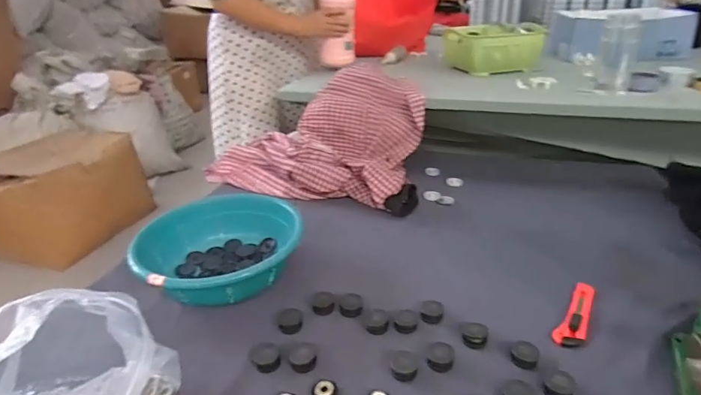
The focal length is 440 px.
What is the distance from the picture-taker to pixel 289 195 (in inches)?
38.96

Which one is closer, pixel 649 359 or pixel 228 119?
pixel 649 359

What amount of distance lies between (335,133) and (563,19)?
2.619 ft

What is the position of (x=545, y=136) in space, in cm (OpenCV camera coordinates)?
(46.0, -14.5, 103.3)

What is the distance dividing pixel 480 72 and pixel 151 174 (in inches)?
71.40

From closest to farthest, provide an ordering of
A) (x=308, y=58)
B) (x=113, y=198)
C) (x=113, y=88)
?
(x=308, y=58), (x=113, y=198), (x=113, y=88)

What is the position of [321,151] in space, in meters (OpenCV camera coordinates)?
(-0.064, -0.103, 0.980)

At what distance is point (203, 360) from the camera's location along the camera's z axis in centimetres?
58.2

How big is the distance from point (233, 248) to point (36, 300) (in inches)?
14.25

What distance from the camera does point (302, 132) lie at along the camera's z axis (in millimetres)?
989

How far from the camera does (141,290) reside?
72.5 centimetres

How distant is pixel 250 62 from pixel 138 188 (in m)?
0.981

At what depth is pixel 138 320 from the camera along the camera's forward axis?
0.516 meters

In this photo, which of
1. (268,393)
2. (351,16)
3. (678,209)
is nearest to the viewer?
(268,393)

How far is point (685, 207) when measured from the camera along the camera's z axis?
0.809 m

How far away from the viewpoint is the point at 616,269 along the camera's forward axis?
0.698 meters

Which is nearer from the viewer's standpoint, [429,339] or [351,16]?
[429,339]

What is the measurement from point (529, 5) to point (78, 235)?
2260 millimetres

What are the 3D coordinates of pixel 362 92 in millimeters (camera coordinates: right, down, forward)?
(28, -239, 1003)

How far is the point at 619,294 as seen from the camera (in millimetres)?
651

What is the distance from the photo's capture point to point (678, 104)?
2.854 ft

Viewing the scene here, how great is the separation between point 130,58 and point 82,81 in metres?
0.412

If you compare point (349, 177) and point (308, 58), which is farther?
point (308, 58)
